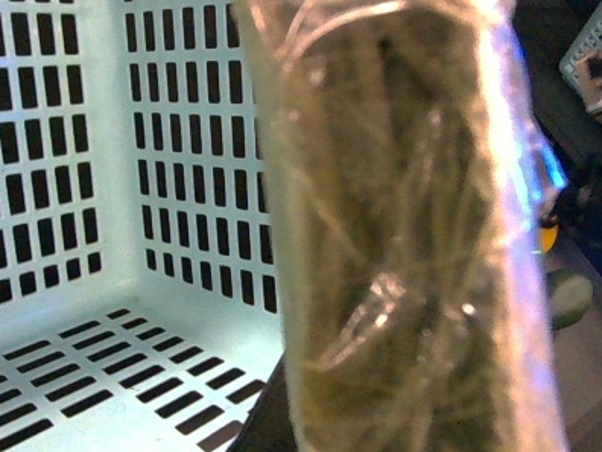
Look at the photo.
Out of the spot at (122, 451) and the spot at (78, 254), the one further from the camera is the spot at (78, 254).
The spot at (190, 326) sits 324 mm from the camera.
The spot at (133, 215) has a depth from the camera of 351 mm.
